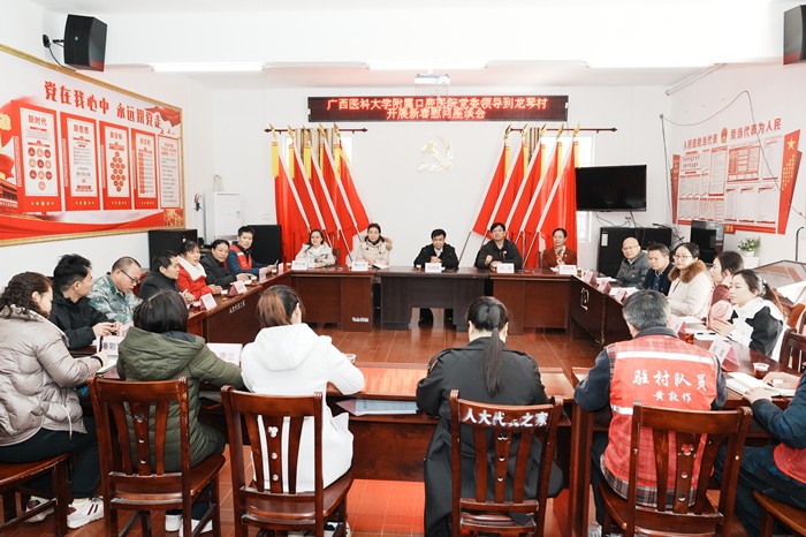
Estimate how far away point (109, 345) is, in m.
3.375
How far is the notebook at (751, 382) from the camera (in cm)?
297.3
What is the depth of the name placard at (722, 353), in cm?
342.1
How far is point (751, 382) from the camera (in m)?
2.960
